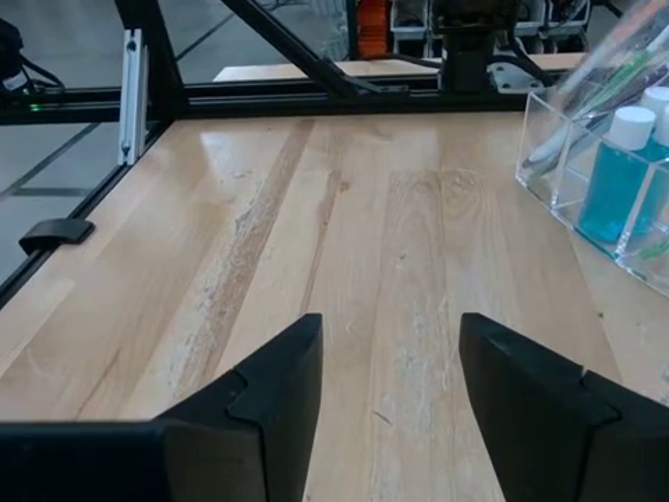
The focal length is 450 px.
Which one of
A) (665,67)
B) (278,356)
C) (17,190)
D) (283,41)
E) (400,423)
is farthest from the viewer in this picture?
(17,190)

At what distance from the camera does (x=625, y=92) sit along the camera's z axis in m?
0.305

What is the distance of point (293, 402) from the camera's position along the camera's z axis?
7.3 centimetres

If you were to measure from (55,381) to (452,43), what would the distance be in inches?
18.56

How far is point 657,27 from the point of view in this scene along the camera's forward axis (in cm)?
28.5

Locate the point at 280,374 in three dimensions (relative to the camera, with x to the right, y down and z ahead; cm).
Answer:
(-0.9, 2.0, 7.2)

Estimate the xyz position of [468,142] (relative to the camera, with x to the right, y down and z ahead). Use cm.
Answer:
(13.8, -11.1, 45.8)

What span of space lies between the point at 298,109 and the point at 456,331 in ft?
1.193

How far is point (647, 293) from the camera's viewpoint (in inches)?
11.19

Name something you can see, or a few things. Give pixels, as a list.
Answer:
- clear plastic cup (637, 181)

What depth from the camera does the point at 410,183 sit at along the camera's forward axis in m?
0.410

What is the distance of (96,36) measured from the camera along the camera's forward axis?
3637 mm

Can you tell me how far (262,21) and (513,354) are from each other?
0.490 meters

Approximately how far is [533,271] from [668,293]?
83 millimetres

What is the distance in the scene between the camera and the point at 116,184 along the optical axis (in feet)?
1.525

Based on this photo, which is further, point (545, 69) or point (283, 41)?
point (545, 69)

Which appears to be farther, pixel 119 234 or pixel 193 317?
pixel 119 234

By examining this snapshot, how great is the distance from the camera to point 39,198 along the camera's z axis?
6.621ft
